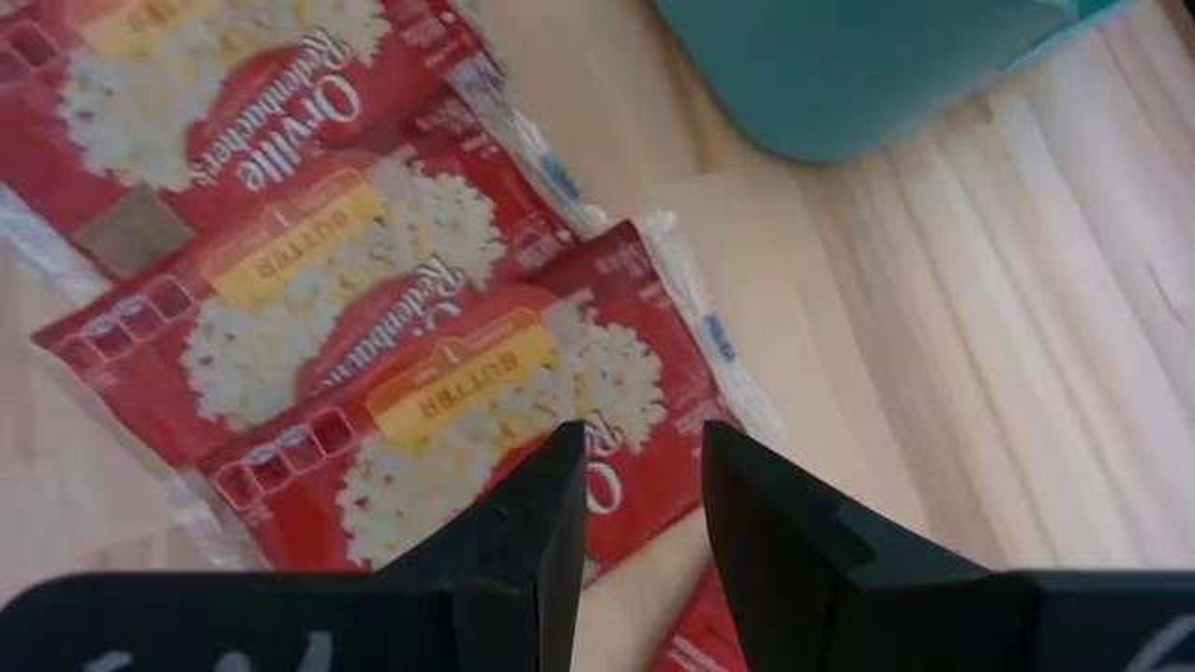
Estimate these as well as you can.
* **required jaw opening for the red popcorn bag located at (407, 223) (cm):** 7
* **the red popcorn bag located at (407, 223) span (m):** 0.15
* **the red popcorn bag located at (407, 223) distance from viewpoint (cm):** 21
